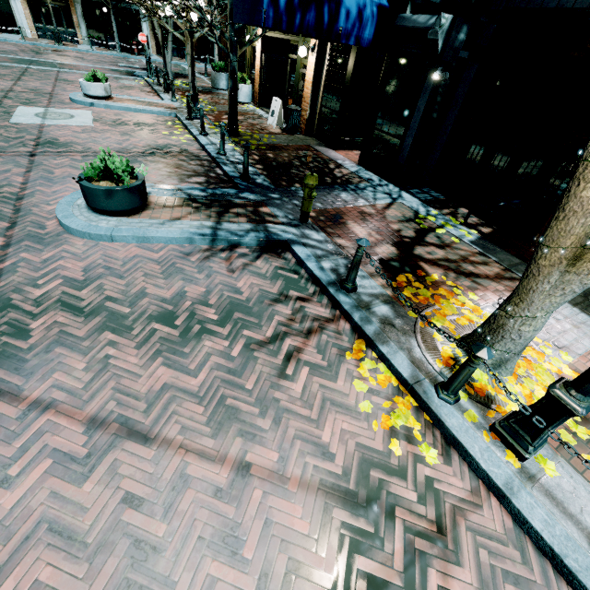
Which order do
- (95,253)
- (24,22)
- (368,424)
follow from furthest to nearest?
(24,22)
(95,253)
(368,424)

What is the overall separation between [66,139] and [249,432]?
9.74 metres

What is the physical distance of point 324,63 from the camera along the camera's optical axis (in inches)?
419

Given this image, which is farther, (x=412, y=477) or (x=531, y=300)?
(x=531, y=300)

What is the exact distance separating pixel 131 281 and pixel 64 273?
0.91 meters

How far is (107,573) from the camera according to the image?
6.63 feet

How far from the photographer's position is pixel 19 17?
78.4ft

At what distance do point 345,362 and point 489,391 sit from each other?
5.60 ft

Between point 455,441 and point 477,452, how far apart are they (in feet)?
0.66

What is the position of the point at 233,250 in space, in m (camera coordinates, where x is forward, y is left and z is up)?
(5.24, 1.09, 0.79)

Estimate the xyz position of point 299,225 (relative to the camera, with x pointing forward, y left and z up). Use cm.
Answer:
(602, -8, 142)

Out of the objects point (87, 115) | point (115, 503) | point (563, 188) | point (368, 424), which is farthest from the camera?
point (87, 115)

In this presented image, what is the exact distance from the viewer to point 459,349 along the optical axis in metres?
3.95

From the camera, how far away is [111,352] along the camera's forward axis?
332cm

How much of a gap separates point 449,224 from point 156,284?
6.64 meters

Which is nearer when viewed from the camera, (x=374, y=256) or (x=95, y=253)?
(x=95, y=253)

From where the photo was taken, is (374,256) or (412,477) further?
(374,256)

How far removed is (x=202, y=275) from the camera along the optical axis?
459 centimetres

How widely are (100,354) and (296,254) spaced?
324 cm

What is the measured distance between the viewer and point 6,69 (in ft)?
46.2

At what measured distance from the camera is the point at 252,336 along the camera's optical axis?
12.5 ft

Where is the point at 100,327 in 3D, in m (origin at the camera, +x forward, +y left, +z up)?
(3.56, 2.36, -0.40)

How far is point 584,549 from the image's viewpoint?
2.42 metres
